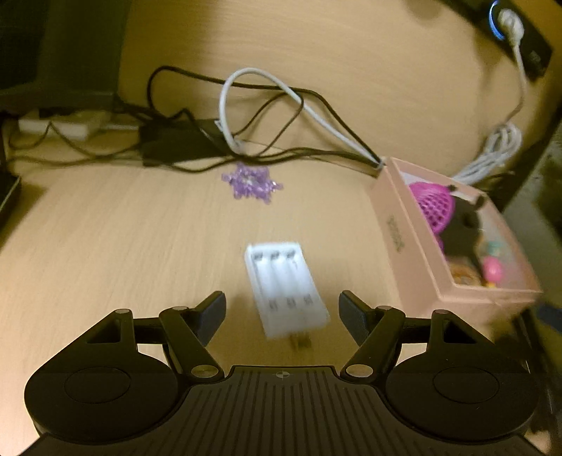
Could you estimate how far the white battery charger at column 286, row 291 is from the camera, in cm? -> Roughly 20.2 cm
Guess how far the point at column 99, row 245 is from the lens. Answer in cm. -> Roughly 18.8 cm
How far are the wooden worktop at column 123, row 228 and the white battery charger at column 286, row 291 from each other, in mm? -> Roughly 154 mm
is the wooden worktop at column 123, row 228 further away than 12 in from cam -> No
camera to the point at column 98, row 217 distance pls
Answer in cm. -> Roughly 20.5 cm
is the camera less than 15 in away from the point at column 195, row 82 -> Yes
